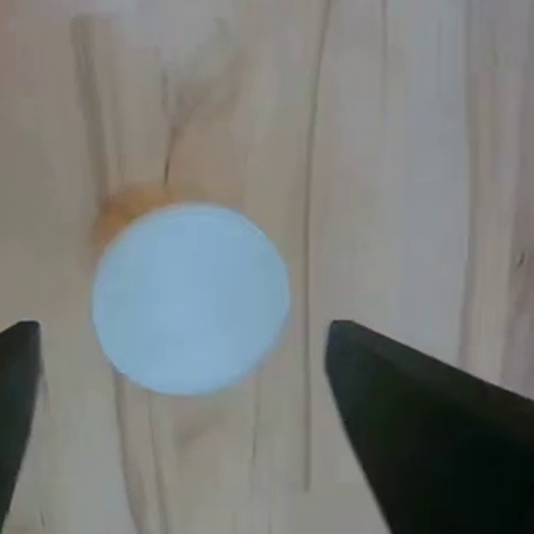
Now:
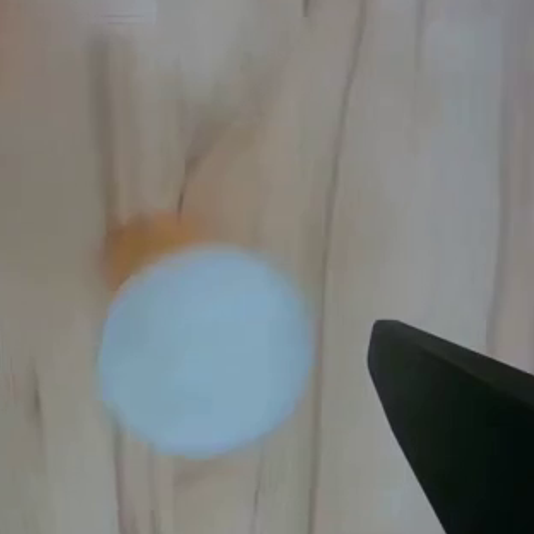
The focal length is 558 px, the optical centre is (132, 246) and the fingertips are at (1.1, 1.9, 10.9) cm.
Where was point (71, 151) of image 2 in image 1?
[60, 127]
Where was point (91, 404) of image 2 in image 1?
[91, 365]
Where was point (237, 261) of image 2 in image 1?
[217, 218]
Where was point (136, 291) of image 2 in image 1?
[121, 251]
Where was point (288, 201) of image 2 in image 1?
[268, 165]
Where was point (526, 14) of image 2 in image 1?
out of view
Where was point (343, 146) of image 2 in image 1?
[317, 112]
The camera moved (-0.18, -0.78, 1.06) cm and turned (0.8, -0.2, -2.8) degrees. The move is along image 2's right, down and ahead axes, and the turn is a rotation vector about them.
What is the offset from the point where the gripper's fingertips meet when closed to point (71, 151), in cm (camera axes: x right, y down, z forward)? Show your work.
Same point in image 1: (60, 127)
Lens distortion: small
Without the rotation = (60, 127) rotated by (-0.8, 0.2, 2.8) degrees = (68, 132)
Shift in y = 132 − 151 = -19 px
Pixels from centre = 132 − 246 = -114 px
Depth = (focal length × move down − pixels from centre × move ahead) / shift = (558 × (-0.78) − (-114) × 1.06) / (-19) = (-435.24 − (-120.84)) / (-19) = -314.4 / (-19) = 16.5 cm
Right of the camera = (x − centre x) × depth / focal length = (71 − 132) × 16.5 / 558 = -1.8 cm
Down from the camera = (y − centre y) × depth / focal length = (151 − 246) × 16.5 / 558 = -2.8 cm
From the fingertips = (right, down, depth) − fingertips = (-1.8, -2.8, 16.5) − (1.1, 1.9, 10.9) = (-2.9, -4.7, 5.6) cm
Between the fingers? no
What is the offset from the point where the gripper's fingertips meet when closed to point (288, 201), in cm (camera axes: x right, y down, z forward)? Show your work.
Same point in image 1: (268, 165)
Lens distortion: small
Without the rotation = (268, 165) rotated by (-0.8, 0.2, 2.8) degrees = (273, 180)
Shift in y = 180 − 201 = -21 px
Pixels from centre = 180 − 246 = -66 px
Depth = (focal length × move down − pixels from centre × move ahead) / shift = (558 × (-0.78) − (-66) × 1.06) / (-21) = (-435.24 − (-69.96)) / (-21) = -365.28 / (-21) = 17.4 cm
Right of the camera = (x − centre x) × depth / focal length = (288 − 132) × 17.4 / 558 = 4.9 cm
Down from the camera = (y − centre y) × depth / focal length = (201 − 246) × 17.4 / 558 = -1.4 cm
From the fingertips = (right, down, depth) − fingertips = (4.9, -1.4, 17.4) − (1.1, 1.9, 10.9) = (3.8, -3.3, 6.5) cm
Between the fingers? no
